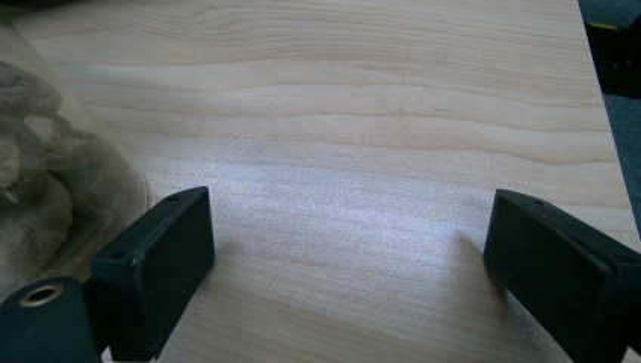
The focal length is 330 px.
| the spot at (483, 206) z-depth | 10.9 centimeters |
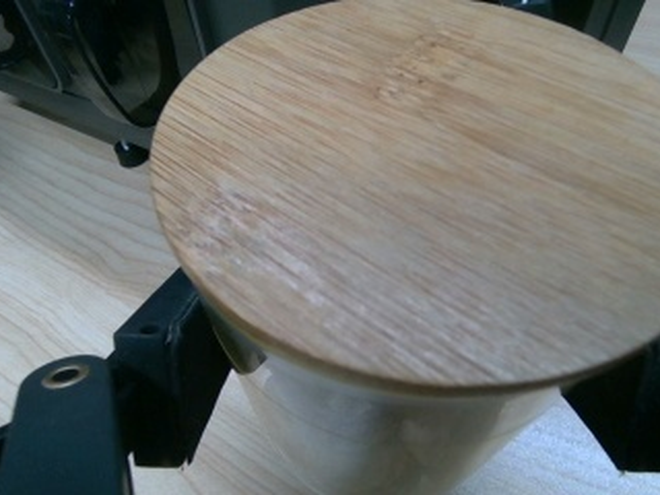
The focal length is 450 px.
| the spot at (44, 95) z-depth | 25.8 centimeters |
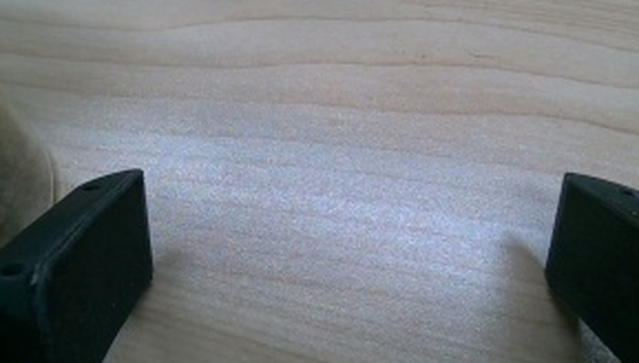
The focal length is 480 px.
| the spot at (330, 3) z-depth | 13.6 centimeters |
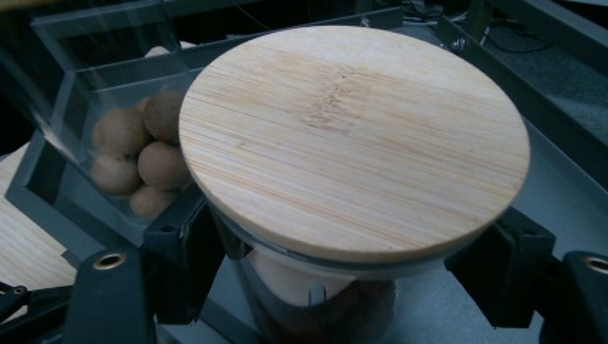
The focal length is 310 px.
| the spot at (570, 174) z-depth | 16.6 centimeters |
